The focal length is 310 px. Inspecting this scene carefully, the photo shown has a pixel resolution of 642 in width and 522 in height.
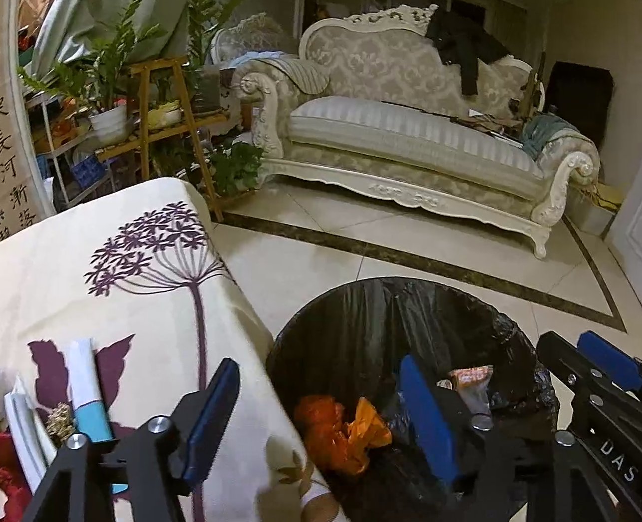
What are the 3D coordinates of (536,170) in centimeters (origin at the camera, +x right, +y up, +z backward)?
(99.8, 44.2, -112.3)

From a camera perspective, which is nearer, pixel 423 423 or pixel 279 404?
pixel 423 423

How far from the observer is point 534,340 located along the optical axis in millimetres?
941

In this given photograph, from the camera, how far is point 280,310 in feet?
3.254

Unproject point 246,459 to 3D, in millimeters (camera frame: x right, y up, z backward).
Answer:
(-33, -87, -112)

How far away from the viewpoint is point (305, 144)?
4.660ft

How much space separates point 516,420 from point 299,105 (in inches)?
59.69

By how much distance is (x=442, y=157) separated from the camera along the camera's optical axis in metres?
1.232

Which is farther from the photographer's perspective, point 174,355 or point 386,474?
point 386,474

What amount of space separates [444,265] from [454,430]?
4.154 feet

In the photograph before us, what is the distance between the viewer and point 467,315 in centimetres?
31.4

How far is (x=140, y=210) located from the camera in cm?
26.4

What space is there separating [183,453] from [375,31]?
2167 millimetres

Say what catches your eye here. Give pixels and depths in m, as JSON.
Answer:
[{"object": "orange plastic bag", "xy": [336, 430], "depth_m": 0.252}, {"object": "cream cloth", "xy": [67, 271], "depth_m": 0.195}, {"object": "white-blue tube", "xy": [89, 391], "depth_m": 0.117}, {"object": "black bag", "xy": [505, 331], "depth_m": 0.283}, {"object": "pale sofa", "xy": [415, 146], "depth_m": 1.244}, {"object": "wooden plant stand", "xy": [166, 121], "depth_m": 0.956}]

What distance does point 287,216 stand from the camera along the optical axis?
4.672 feet

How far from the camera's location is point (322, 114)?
1302 millimetres

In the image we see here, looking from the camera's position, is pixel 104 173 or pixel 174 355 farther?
pixel 104 173

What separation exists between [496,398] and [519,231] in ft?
4.504
